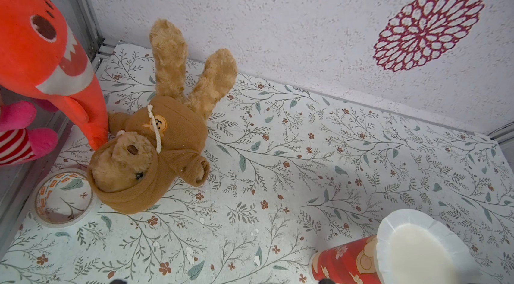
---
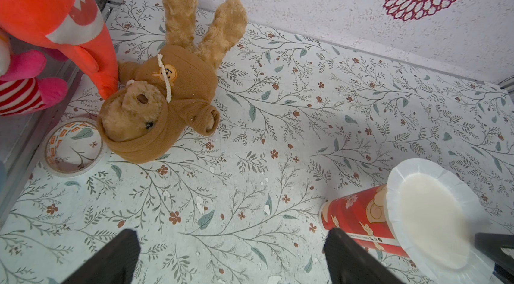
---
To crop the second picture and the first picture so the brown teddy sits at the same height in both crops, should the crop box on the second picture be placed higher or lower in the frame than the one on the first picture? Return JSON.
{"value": "higher"}
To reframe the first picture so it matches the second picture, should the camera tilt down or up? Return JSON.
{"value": "down"}
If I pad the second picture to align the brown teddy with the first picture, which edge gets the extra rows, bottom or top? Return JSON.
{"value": "top"}
